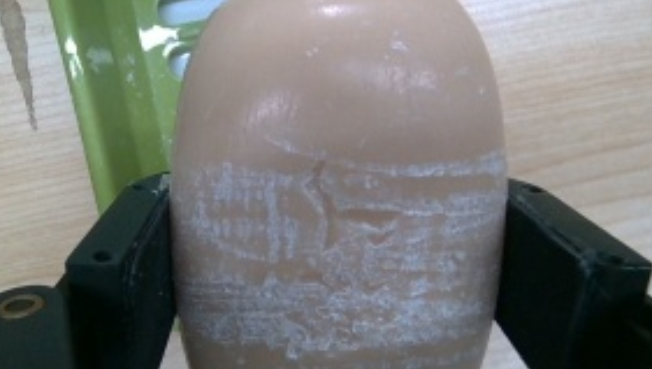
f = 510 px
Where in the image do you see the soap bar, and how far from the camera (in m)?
column 337, row 214, 0.070 meters
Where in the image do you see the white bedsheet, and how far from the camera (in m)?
white bedsheet not visible
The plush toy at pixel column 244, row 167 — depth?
not in this picture
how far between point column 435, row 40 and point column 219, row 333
about 0.053 meters
